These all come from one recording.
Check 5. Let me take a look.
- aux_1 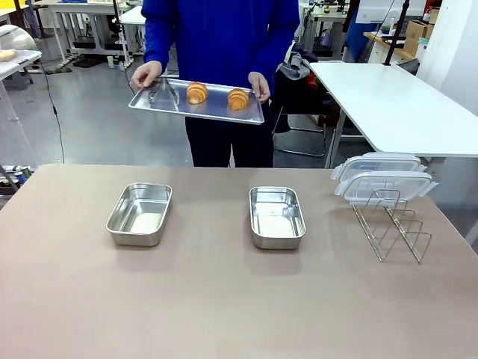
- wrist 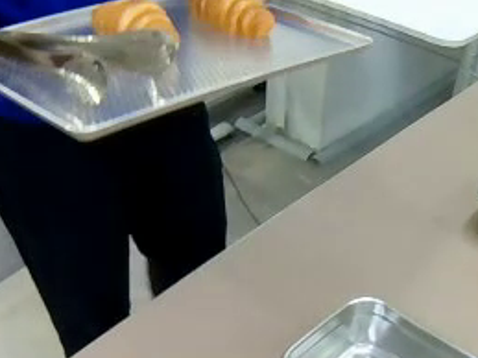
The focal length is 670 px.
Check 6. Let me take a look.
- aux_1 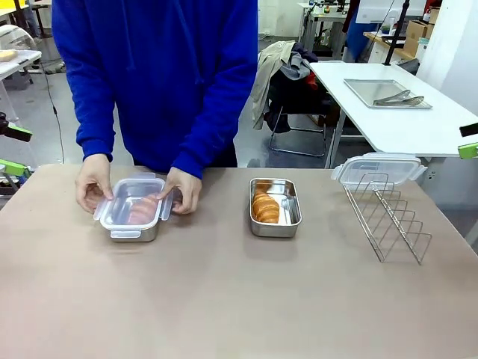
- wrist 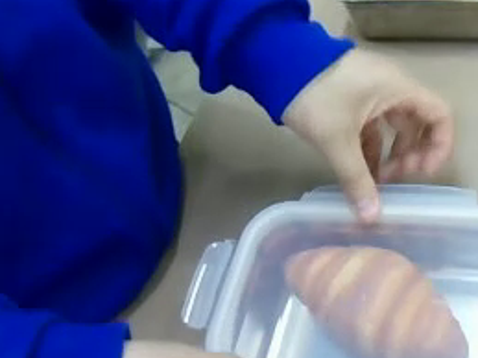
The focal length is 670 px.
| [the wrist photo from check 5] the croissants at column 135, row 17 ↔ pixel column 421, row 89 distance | 82.9 in. |
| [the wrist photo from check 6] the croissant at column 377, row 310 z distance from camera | 14.8 in. |
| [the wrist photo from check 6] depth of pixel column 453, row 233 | 16.0 in. |
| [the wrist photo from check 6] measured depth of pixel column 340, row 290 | 15.3 in. |
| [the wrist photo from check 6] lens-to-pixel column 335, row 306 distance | 15.4 in. |
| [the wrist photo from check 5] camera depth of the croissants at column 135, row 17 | 27.1 in. |
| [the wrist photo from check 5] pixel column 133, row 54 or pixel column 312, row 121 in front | Pixel column 133, row 54. |
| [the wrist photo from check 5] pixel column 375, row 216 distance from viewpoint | 29.7 in. |
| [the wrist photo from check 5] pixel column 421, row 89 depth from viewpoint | 102.8 in. |
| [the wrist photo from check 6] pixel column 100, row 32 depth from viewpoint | 20.1 in. |
